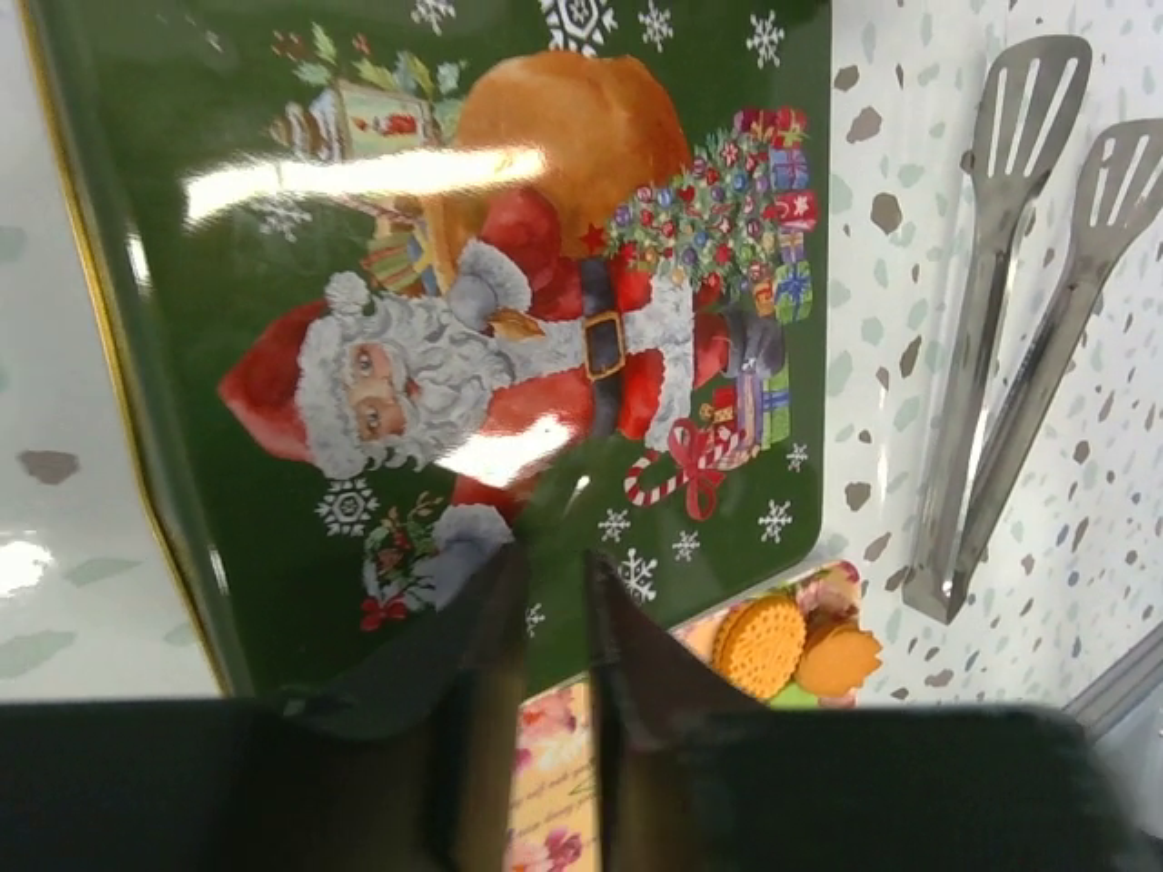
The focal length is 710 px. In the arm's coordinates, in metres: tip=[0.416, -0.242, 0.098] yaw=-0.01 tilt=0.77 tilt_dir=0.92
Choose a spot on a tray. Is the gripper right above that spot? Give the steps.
Tray: at (458, 280)
Where the gripper would land: (525, 537)
Error right in the image ≈ -0.014 m
Error up in the image ≈ 0.056 m
Image right, in the arm's axes = (cos(yaw), sin(yaw)) = (cos(-0.01), sin(-0.01)) = (1.000, -0.010)
Image up, in the arm's axes = (-sin(yaw), cos(yaw)) = (0.010, 1.000)
Move = error right × image right + error up × image up = -0.014 × (1.000, -0.010) + 0.056 × (0.010, 1.000) = (-0.013, 0.056) m
Goal = tip + move = (0.416, -0.242) + (-0.013, 0.056) = (0.403, -0.186) m
Distance to move = √((-0.013)² + 0.056²) = 0.057 m
Lined up (within 0.02 m)? 0.057 ≥ 0.02, so no
